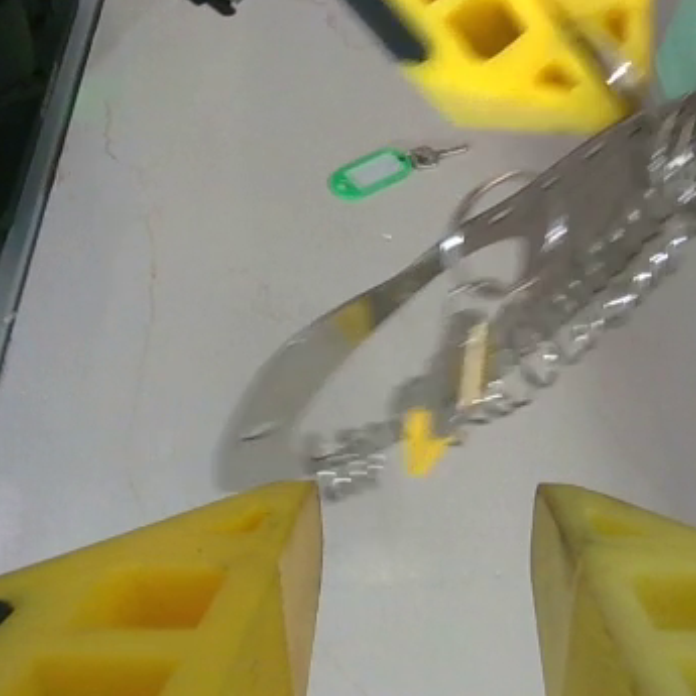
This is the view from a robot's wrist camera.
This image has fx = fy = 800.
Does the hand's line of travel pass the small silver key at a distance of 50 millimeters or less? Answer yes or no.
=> No
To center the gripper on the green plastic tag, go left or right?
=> Left
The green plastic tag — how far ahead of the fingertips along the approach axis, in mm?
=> 330 millimeters
